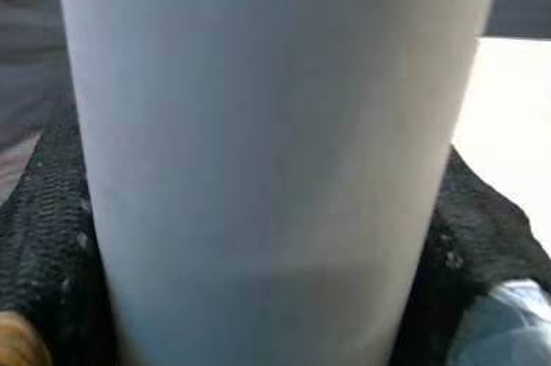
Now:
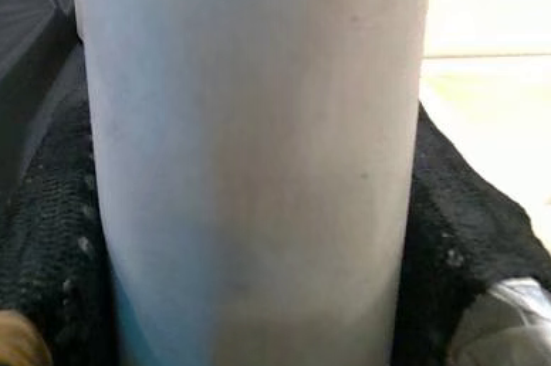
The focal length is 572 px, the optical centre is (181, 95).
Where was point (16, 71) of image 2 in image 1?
hidden
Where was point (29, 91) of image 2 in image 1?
hidden
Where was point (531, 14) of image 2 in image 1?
out of view
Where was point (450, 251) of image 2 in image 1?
on the gripper
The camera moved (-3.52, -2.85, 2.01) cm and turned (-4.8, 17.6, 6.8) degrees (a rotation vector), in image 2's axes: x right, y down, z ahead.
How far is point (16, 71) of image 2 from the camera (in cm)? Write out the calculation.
Match in image 1: hidden, so can't triangulate
Estimated depth: about 30.5 cm
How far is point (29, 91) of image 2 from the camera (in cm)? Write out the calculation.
Match in image 1: hidden, so can't triangulate
Estimated depth: about 29.3 cm
